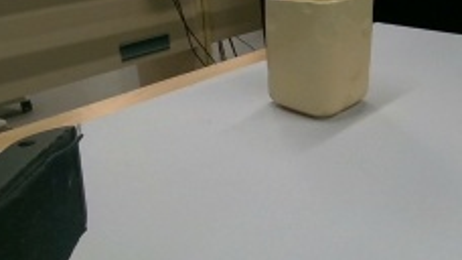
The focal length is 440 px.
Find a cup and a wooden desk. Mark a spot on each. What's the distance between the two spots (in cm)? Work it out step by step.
Cup: at (319, 49), depth ~ 38.2 cm
Wooden desk: at (19, 5), depth ~ 130.7 cm
Gap in the image plane ~ 78.5 cm
Depth gap = 130.7 - 38.2 = 92.5 cm
Total distance = sqrt(gap in the image plane**2 + depth gap**2) = sqrt(78.5**2 + 92.5**2) = 121.3 cm
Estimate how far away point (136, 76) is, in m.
2.26
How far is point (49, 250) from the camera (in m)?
0.08
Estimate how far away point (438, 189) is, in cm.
30.2
